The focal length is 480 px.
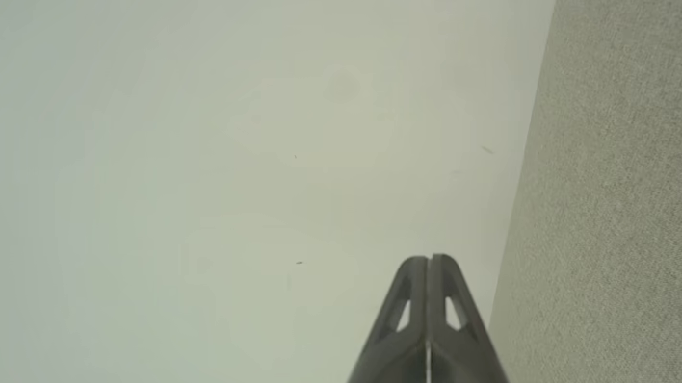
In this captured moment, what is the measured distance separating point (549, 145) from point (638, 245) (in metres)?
0.16

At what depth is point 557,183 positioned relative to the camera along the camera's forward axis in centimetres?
32.0

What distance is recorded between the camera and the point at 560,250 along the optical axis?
296 mm

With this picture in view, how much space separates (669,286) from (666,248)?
0.02 metres

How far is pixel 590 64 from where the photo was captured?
0.936ft

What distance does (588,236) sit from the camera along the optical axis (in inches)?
10.04

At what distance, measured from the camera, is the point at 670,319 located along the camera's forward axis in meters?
0.17

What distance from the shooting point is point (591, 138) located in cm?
26.8

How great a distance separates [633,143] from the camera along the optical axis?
0.22 metres

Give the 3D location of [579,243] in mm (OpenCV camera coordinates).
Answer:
(144, 30, 265)

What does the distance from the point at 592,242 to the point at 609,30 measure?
0.12 m

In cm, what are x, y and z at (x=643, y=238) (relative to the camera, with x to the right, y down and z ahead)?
(14.0, 2.0, 19.5)

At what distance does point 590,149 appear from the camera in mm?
269

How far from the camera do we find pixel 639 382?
18.4 cm

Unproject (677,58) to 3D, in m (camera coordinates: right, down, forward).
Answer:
(0.146, -0.061, 0.188)
